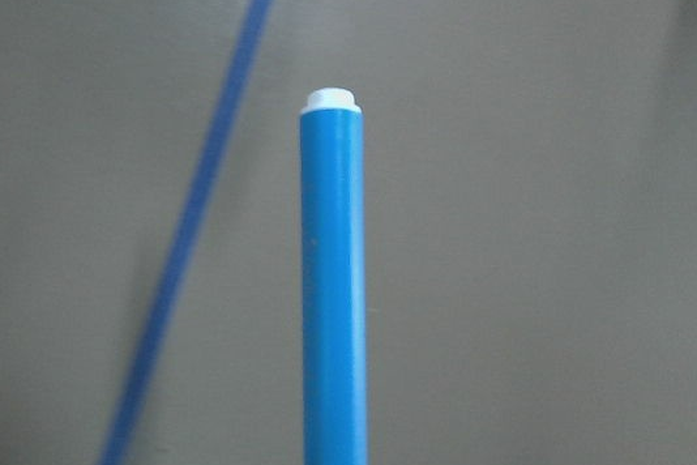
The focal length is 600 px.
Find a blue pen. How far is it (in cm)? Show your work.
Location: (332, 118)
Endpoints: (303, 302), (365, 301)
Size in the image = sqrt((365 - 303)^2 + (302 - 301)^2) = 62 px
Physical size: about 1.4 cm
Depth = focal length * physical size / size in the image = 600 * 1.4 / 62 = 13.5 cm
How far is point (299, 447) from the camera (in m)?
0.288
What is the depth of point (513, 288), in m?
0.316
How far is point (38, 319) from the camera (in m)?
0.259
